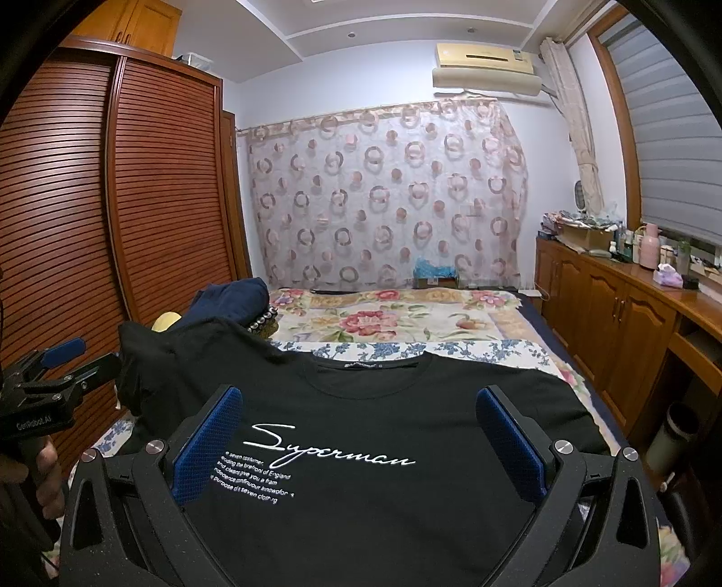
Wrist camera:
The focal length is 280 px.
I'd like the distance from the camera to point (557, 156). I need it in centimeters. 152.4 centimeters.
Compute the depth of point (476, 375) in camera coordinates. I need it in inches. 13.6 inches.
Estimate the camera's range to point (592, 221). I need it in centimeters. 111.1 centimeters.
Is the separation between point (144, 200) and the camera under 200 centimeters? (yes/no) Yes.
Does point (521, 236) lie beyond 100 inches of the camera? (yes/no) No.
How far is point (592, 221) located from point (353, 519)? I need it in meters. 1.724 meters.
